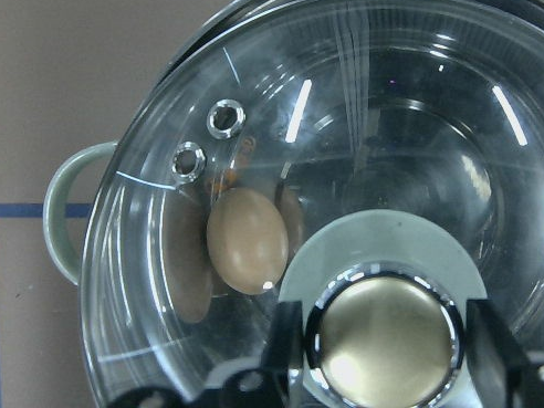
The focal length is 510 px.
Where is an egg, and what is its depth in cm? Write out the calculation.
Position in the image: (248, 241)
Edge pixels: (247, 188), (247, 293)
Size in pixels = 293 - 188 = 105 px
True size ≈ 5.1 cm
Distance = focal length · true size / size in pixels = 510 · 5.1 / 105 = 24.8 cm
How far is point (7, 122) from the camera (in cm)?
36.0
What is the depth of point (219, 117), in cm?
22.6
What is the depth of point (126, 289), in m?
0.215
